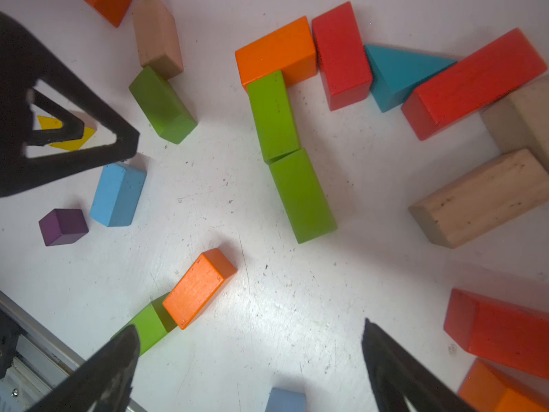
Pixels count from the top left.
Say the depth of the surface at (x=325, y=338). around 19.4cm
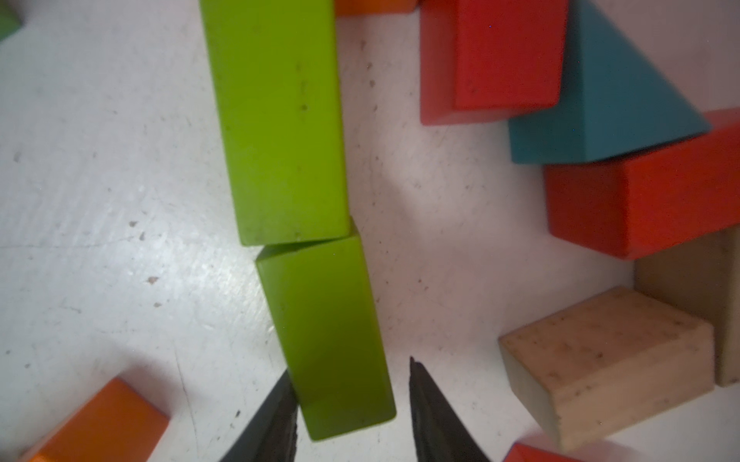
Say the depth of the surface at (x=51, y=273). around 9.3cm
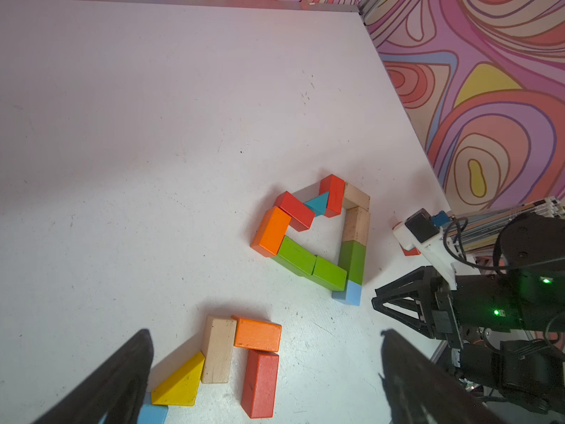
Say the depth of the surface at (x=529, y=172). around 56.5cm
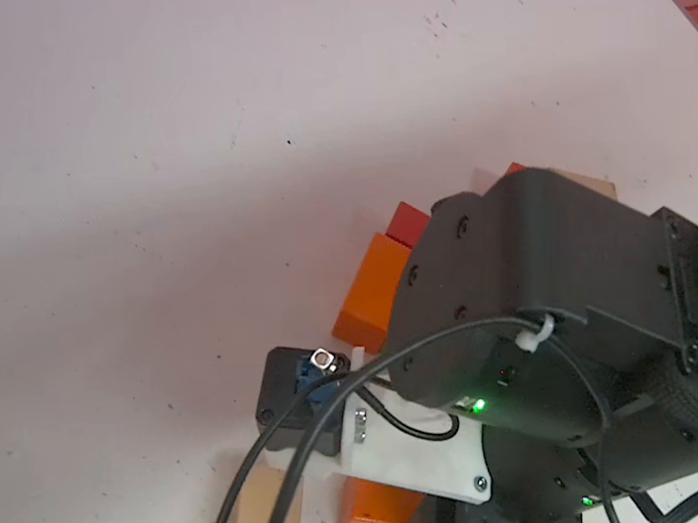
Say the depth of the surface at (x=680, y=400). around 14.7cm
